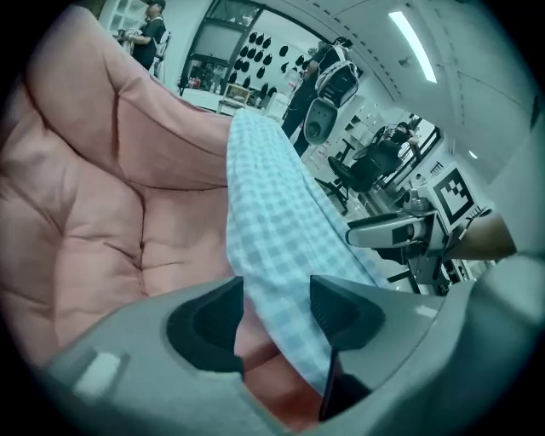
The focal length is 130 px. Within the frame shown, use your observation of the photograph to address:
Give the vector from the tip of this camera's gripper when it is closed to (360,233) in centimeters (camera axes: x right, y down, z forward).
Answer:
(10.2, -2.6, 3.7)

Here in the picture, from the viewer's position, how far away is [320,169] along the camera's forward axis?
2476mm

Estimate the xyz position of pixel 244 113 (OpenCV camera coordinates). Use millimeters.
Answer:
(-73, -236, 259)

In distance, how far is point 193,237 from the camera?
236 millimetres

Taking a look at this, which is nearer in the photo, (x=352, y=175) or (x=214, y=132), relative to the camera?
(x=214, y=132)

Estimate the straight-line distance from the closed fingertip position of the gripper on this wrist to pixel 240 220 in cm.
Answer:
7.1

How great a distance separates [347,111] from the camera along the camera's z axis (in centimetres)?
236.9

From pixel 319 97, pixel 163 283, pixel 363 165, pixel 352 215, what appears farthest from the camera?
pixel 352 215

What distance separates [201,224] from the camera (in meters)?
0.253

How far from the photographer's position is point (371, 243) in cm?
13.9

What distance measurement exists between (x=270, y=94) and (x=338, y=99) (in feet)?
6.553

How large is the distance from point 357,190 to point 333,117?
94.4 cm

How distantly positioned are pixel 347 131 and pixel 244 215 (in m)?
3.542

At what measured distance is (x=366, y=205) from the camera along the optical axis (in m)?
2.421

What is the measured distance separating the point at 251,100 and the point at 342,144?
2.287 meters

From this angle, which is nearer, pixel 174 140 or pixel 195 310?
pixel 195 310

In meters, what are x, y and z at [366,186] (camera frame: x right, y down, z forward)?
(1.171, -0.342, 1.439)

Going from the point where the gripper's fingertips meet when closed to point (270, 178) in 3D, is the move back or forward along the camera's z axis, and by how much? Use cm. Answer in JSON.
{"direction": "forward", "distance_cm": 4.5}

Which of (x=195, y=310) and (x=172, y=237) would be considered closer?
(x=195, y=310)

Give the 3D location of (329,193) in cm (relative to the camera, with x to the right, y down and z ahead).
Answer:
(74.1, -26.2, 169.3)

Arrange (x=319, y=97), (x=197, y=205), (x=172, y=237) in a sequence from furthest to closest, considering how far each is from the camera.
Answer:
(x=319, y=97) > (x=197, y=205) > (x=172, y=237)

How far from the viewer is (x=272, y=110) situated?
2151mm

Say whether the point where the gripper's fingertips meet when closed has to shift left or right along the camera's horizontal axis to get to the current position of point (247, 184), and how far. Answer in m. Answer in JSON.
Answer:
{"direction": "left", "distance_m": 0.043}

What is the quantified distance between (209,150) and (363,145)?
350.3 centimetres

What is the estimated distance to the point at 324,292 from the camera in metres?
0.066

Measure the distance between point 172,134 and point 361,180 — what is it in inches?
71.73

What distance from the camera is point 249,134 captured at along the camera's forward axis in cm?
23.1
